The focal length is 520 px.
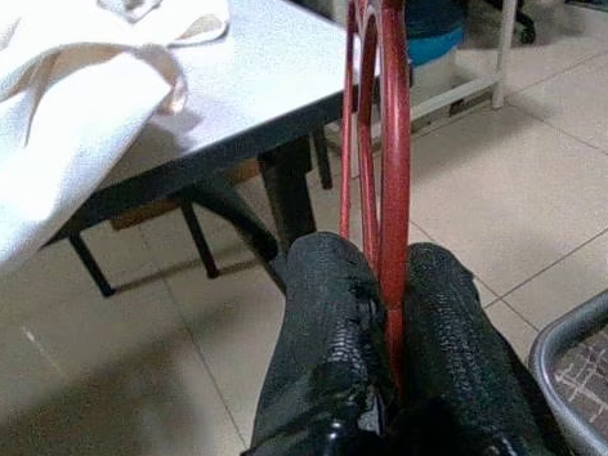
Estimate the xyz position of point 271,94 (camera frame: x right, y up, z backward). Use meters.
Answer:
(-0.018, 0.072, -0.284)

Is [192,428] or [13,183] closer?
[13,183]

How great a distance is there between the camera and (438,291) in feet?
0.23

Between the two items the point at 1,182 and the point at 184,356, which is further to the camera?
the point at 184,356

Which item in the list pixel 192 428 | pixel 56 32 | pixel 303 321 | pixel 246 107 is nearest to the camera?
pixel 303 321

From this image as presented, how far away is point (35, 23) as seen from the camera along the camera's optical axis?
0.20 metres

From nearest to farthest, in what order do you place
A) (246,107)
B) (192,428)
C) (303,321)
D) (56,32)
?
(303,321), (56,32), (246,107), (192,428)

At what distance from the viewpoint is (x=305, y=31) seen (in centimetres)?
33.8

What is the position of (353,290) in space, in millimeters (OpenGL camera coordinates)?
(7, -8, -69)

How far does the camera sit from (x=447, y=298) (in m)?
0.07

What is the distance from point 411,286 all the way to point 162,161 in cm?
19.5

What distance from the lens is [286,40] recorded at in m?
0.33

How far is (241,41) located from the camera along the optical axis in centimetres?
33.9

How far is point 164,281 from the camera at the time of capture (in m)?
1.13

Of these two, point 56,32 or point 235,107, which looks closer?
point 56,32

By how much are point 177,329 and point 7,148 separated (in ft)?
2.82

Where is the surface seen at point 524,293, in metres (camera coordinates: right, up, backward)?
(0.431, -0.127, -1.001)

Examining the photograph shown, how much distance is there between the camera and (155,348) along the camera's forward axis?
1.00 meters

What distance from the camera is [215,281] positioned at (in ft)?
3.67

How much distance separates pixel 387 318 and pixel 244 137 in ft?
0.68

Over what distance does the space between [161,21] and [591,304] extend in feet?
1.42

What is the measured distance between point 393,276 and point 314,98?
0.708ft
